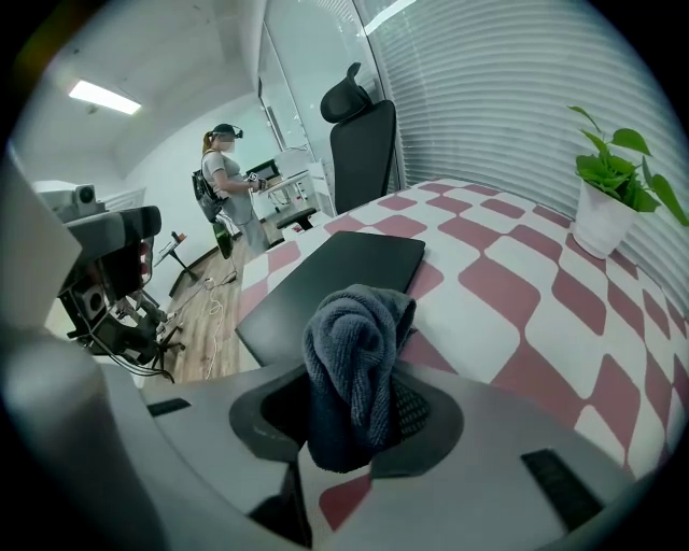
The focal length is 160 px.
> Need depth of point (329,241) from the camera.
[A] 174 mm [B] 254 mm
B
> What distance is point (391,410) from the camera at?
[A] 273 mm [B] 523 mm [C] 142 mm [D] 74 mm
D
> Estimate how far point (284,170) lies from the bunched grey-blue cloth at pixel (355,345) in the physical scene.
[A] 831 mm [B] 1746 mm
B
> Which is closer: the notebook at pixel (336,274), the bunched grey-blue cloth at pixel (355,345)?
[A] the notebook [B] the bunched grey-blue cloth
B
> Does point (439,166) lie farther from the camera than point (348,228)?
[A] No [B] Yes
B
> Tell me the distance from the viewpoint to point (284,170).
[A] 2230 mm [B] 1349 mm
B
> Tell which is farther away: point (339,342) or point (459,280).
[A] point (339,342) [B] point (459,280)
B
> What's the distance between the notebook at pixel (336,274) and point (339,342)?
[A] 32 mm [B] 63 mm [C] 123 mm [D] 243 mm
C
